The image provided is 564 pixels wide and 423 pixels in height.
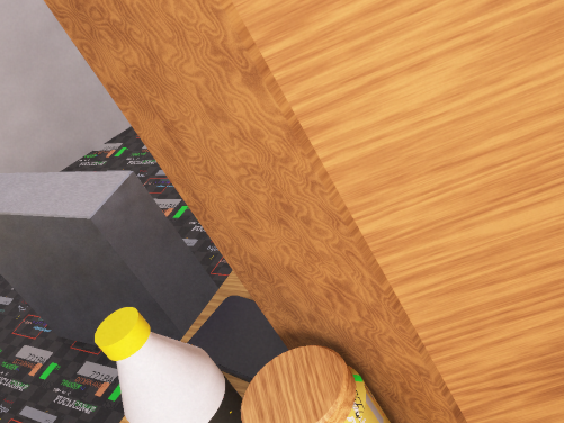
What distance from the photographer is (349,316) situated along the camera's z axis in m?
0.439

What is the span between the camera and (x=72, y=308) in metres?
2.292

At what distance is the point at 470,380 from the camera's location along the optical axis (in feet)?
1.336

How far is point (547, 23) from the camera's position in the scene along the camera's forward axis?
0.958 ft

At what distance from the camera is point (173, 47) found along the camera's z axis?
0.354 m

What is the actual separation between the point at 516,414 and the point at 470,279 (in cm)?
10.0

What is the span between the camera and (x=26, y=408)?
7.710 ft

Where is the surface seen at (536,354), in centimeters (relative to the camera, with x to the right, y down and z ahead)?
(12.5, 7.1, 39.4)

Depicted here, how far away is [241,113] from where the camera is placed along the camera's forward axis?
0.354 meters

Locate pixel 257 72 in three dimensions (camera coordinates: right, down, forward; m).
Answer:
(-0.010, -0.055, 0.320)

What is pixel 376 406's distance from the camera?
1.521ft

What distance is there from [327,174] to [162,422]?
8.01 inches
